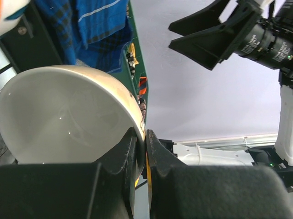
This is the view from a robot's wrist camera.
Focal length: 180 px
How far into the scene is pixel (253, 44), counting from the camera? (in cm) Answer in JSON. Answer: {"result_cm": 28.5}
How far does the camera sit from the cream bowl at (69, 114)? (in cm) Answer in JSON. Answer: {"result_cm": 16.6}
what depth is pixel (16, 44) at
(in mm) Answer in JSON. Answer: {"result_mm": 169}
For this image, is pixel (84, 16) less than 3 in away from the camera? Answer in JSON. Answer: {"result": false}
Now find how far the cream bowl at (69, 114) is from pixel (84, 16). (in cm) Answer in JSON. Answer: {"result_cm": 11.9}
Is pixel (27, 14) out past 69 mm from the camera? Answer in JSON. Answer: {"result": true}
